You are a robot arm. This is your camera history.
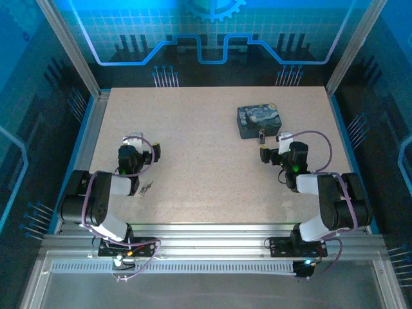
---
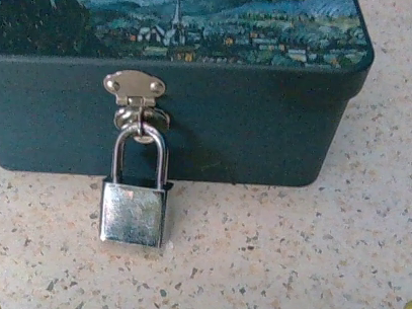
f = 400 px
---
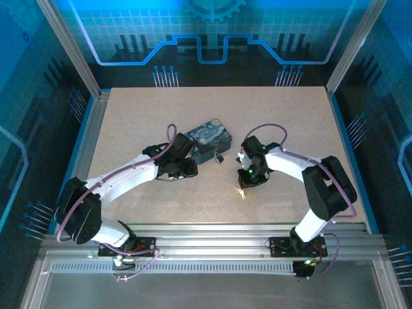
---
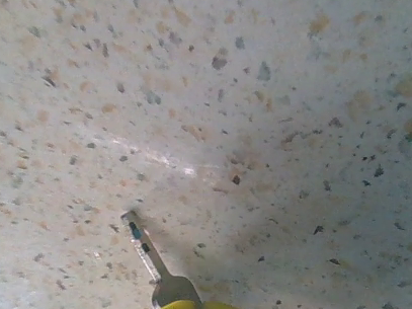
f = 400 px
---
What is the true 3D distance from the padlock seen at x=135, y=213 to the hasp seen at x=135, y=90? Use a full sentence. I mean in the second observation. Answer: The distance from the padlock seen at x=135, y=213 to the hasp seen at x=135, y=90 is 2.0in.
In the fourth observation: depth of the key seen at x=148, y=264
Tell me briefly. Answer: The key seen at x=148, y=264 is at a depth of 4.2in.
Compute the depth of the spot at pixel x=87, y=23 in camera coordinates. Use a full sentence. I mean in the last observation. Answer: From where the picture was taken, the spot at pixel x=87, y=23 is about 3.7in away.
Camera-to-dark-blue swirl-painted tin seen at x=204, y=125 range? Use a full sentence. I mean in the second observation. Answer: The distance between the camera and the dark-blue swirl-painted tin seen at x=204, y=125 comes out to 6.5in.
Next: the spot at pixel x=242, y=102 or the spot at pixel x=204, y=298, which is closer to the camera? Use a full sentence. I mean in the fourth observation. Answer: The spot at pixel x=242, y=102 and the spot at pixel x=204, y=298 differ in depth, and the closer of them is the spot at pixel x=242, y=102.
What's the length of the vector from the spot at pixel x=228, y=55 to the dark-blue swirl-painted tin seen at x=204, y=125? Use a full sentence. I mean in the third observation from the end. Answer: Going straight from the spot at pixel x=228, y=55 to the dark-blue swirl-painted tin seen at x=204, y=125 covers 1.3in.
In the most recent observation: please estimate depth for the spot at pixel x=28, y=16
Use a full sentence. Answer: Measured from the camera, the spot at pixel x=28, y=16 is 3.8in away.
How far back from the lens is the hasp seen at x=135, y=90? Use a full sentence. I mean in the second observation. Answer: The distance between the lens and the hasp seen at x=135, y=90 is 5.9in.
